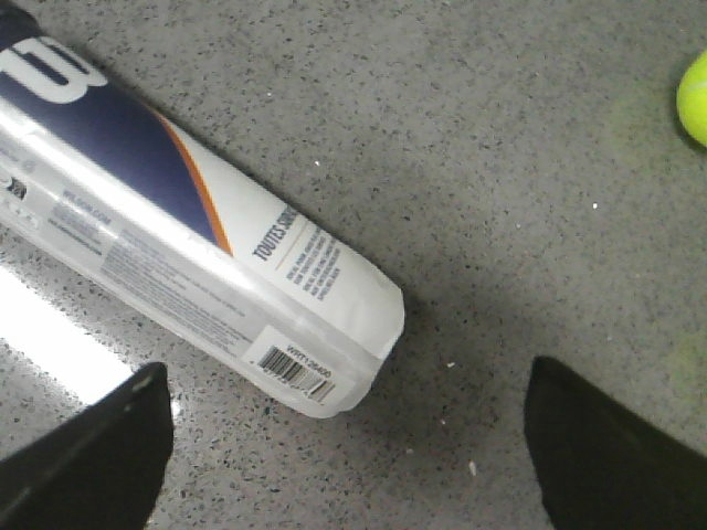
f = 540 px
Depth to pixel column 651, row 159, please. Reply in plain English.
The depth is 34.8 centimeters.
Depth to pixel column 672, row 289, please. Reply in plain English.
The depth is 34.4 centimeters.
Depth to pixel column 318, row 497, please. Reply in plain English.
The depth is 28.3 centimeters.
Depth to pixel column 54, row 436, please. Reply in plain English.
The depth is 8.4 centimeters.
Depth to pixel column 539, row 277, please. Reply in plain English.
The depth is 32.3 centimeters.
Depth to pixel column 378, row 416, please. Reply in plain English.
The depth is 29.4 centimeters.
